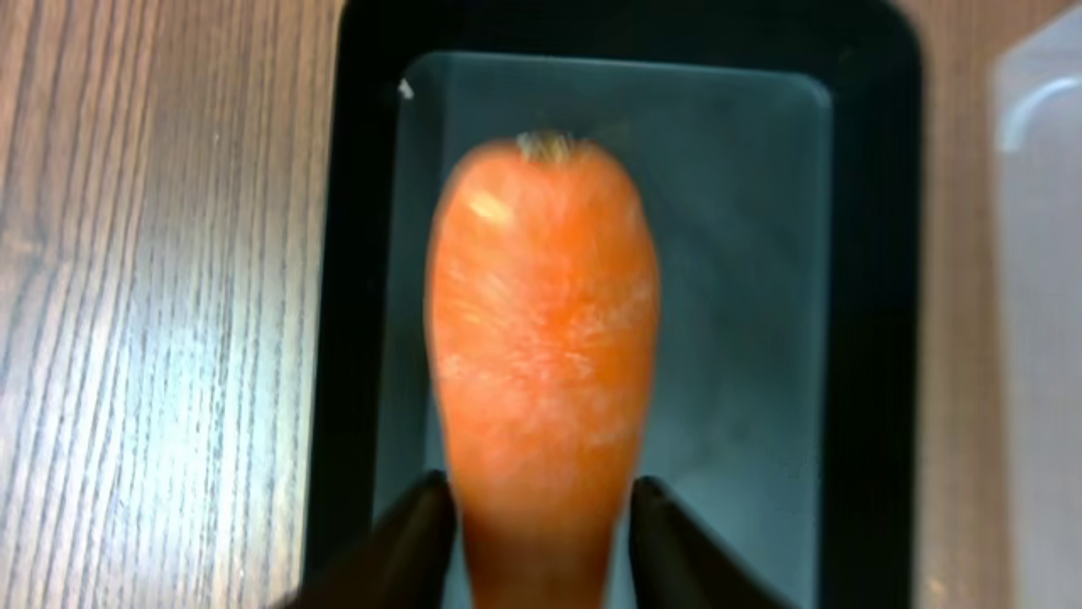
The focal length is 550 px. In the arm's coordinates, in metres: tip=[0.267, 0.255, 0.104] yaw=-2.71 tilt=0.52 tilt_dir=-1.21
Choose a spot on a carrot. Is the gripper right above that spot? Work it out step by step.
Carrot: at (550, 455)
Going straight down, the gripper lands at: (537, 500)
Gap right in the picture ≈ 0.002 m
Gap up in the picture ≈ 0.010 m
Picture right, in the arm's axes = (cos(yaw), sin(yaw)) = (cos(-2.71), sin(-2.71)) = (-0.908, -0.418)
Picture up, in the arm's axes = (-sin(yaw), cos(yaw)) = (0.418, -0.908)
Move = gap right × picture right + gap up × picture up = 0.002 × (-0.908, -0.418) + 0.010 × (0.418, -0.908) = (0.002, -0.010) m
New position = tip + move = (0.267, 0.255) + (0.002, -0.010) = (0.269, 0.245) m
Distance to move = √(0.002² + (-0.010)²) = 0.010 m
Lined up (within 0.02 m)? 0.010 < 0.02, so yes
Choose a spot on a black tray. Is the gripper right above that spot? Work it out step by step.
Black tray: at (786, 137)
Going straight down, the gripper lands at: (537, 500)
Gap right in the picture ≈ 0.099 m
Gap up in the picture ≈ 0.107 m
Picture right, in the arm's axes = (cos(yaw), sin(yaw)) = (cos(-2.71), sin(-2.71)) = (-0.908, -0.418)
Picture up, in the arm's axes = (-sin(yaw), cos(yaw)) = (0.418, -0.908)
Move = gap right × picture right + gap up × picture up = 0.099 × (-0.908, -0.418) + 0.107 × (0.418, -0.908) = (-0.045, -0.139) m
New position = tip + move = (0.267, 0.255) + (-0.045, -0.139) = (0.222, 0.116) m
Distance to move = √((-0.045)² + (-0.139)²) = 0.146 m
Lined up (within 0.02 m)? 0.146 ≥ 0.02, so no
